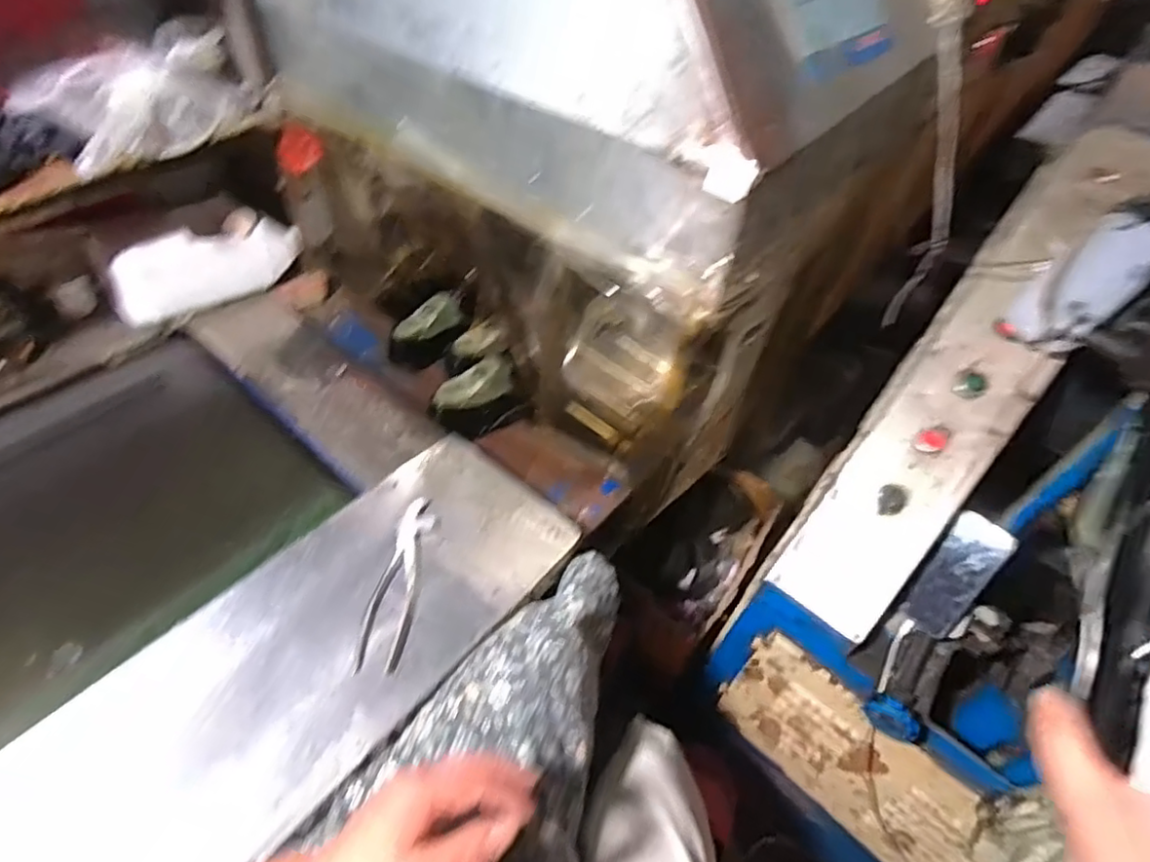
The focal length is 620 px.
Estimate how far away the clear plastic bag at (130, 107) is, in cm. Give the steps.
Edge pixels: (4, 112), (224, 33)
Physical span parallel to the image plane ≈ 31.2 cm
Span in pixels = sqrt((224 - 4)^2 + (112 - 33)^2) = 234 px
Distance = focal length * physical span / span in pixels = 620 * 31.2 / 234 = 82.7 cm
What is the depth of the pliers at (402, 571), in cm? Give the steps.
Edge pixels: (412, 501), (359, 672)
Physical span parallel to the image plane ≈ 19.1 cm
Span in pixels = sqrt((412 - 359)^2 + (672 - 501)^2) = 179 px
Distance = focal length * physical span / span in pixels = 620 * 19.1 / 179 = 66.2 cm
